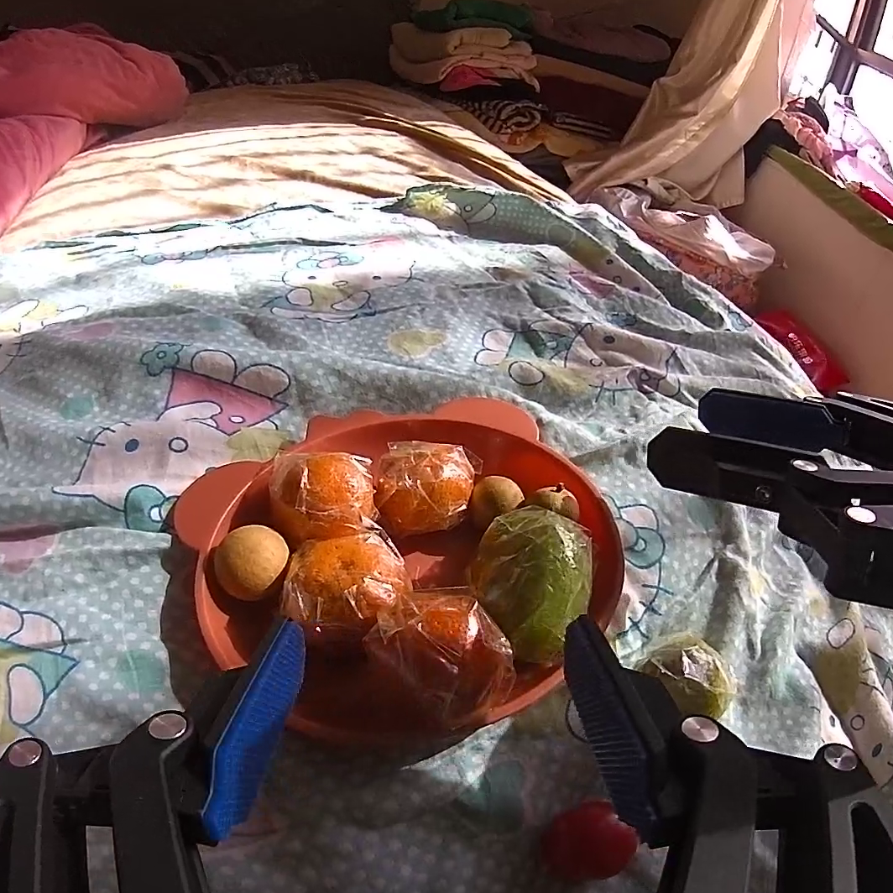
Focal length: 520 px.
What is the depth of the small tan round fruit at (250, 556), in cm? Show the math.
Real span ≈ 2.7 cm
Endpoints: (236, 600), (261, 524)
Span in the image = √((261 − 236)² + (600 − 524)²) = 80 px
Distance from the camera = focal length × real span / span in the image = 520 × 2.7 / 80 = 17.6 cm
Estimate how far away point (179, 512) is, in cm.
18.2
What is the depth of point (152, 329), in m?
0.256
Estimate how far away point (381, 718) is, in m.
0.145
